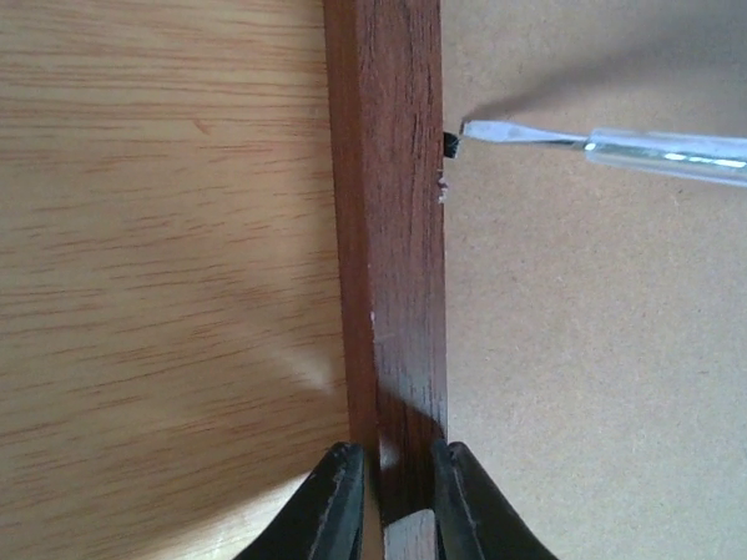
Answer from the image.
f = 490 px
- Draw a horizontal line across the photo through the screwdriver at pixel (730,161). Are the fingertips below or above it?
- below
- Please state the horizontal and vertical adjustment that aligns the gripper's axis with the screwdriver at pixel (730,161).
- right: 8.9 cm / up: 4.8 cm
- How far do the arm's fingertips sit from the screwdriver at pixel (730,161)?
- about 12.0 cm
